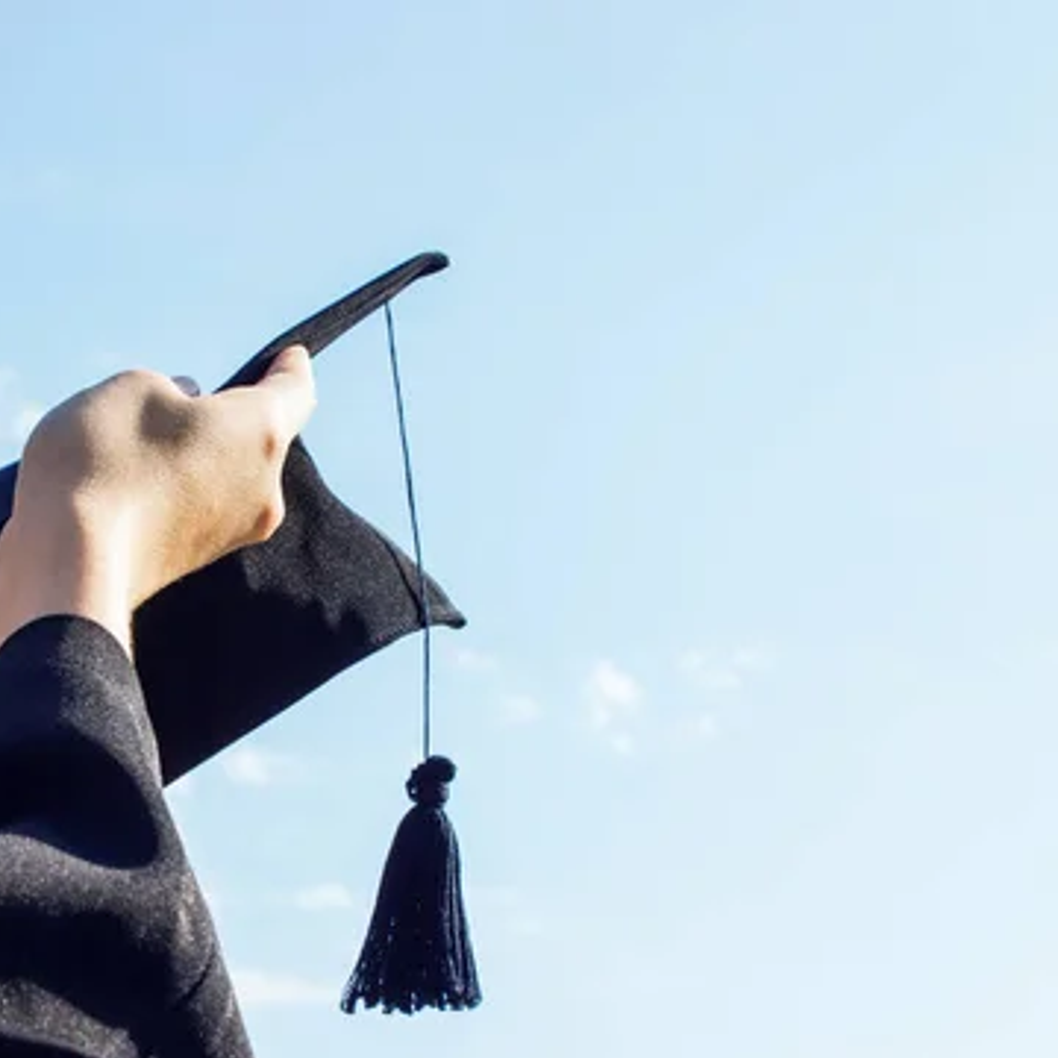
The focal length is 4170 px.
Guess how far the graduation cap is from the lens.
approximately 1.29 m
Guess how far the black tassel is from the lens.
approximately 1.41 m
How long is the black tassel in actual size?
approximately 0.09 m
